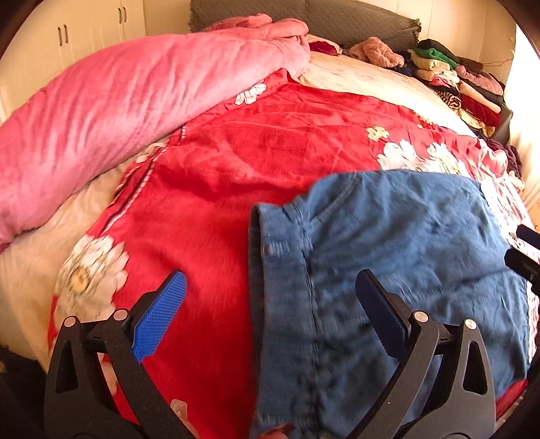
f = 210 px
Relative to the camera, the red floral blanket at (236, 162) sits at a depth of twenty-three centimetres.
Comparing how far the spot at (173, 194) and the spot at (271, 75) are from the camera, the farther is the spot at (271, 75).
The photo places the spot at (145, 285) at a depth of fifteen centimetres.
